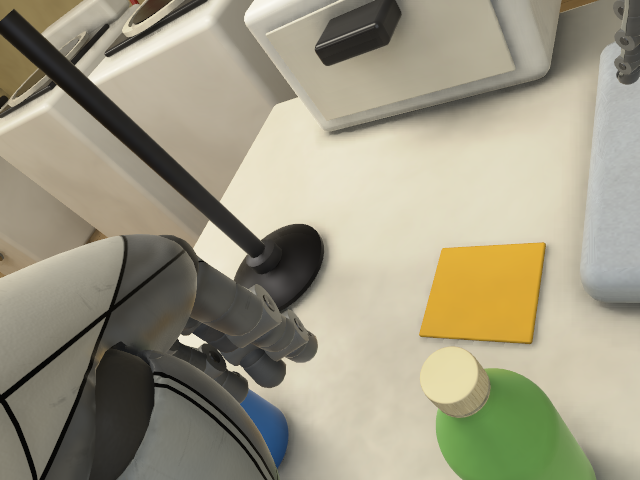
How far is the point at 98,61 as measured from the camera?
2275 mm

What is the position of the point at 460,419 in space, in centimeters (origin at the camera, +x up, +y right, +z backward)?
(-11.4, 8.9, -31.8)

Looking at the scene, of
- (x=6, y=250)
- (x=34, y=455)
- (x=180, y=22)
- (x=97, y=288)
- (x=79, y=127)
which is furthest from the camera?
(x=6, y=250)

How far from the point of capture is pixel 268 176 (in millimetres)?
1051

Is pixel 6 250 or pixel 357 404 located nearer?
pixel 357 404

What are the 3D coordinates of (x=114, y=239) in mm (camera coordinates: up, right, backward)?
(0, -48, -116)

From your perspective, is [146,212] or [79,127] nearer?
[79,127]

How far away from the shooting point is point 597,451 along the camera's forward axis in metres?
0.431

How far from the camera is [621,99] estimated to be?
0.582 meters

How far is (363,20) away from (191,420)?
0.719 meters

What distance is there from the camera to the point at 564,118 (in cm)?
69.0

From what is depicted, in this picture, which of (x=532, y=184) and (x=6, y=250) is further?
(x=6, y=250)

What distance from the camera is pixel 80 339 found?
7.7cm

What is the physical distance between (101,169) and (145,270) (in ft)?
8.146

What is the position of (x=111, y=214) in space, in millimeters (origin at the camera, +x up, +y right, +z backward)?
(140, -1141, -2746)

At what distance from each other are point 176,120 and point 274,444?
4.941 ft

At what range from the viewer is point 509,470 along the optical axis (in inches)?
12.64

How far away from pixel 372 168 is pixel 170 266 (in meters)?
0.770

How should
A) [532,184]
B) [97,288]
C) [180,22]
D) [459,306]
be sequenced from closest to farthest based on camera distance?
[97,288] < [459,306] < [532,184] < [180,22]

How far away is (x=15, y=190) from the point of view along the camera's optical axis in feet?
11.192

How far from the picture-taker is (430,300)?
2.029ft

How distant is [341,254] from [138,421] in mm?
696

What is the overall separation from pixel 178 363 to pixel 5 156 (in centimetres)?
301.9
